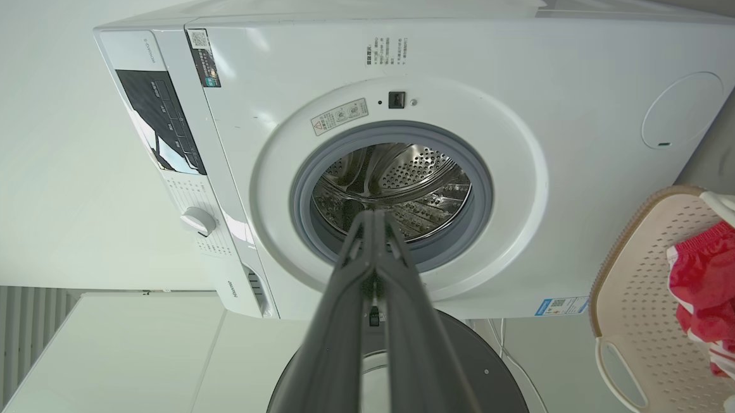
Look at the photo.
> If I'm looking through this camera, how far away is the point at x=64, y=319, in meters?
1.511
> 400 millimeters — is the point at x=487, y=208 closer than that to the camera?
Nope.
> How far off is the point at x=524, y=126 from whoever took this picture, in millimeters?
421
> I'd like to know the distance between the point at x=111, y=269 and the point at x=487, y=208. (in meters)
1.669
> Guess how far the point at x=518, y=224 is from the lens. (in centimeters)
55.4
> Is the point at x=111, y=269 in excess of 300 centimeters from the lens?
Nope.
